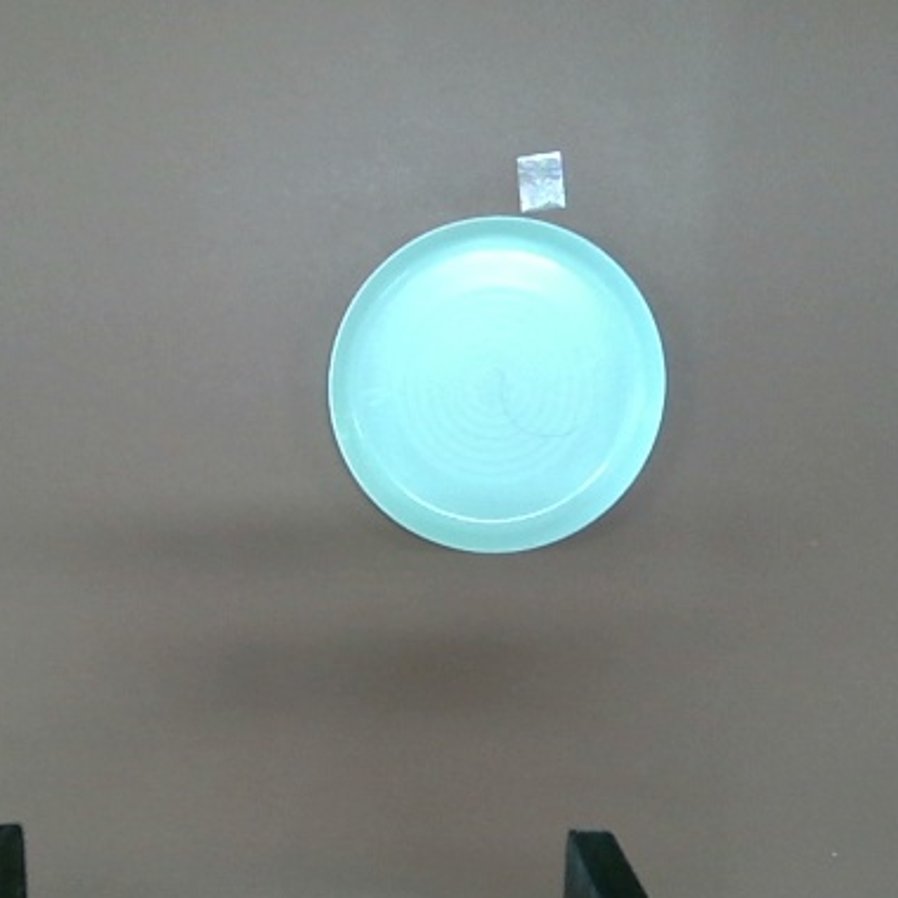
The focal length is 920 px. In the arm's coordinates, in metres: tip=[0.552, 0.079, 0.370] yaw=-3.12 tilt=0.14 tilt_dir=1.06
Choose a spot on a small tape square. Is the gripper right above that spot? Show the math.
Small tape square: pixel (539, 180)
Spot straight below the gripper: (386, 476)
Gap right in the picture ~ 0.084 m
Gap up in the picture ~ 0.160 m
Picture right, in the arm's axes = (cos(yaw), sin(yaw)) = (cos(-3.12), sin(-3.12)) = (-1.000, -0.022)
Picture up, in the arm's axes = (-sin(yaw), cos(yaw)) = (0.022, -1.000)
Move = gap right * picture right + gap up * picture up = 0.084 * (-1.000, -0.022) + 0.160 * (0.022, -1.000) = (-0.080, -0.162) m
Goal = tip + move = (0.552, 0.079) + (-0.080, -0.162) = (0.472, -0.083) m
Distance to move = sqrt((-0.080)**2 + (-0.162)**2) = 0.181 m
Lined up (within 0.02 m)? 0.181 >= 0.02, so no
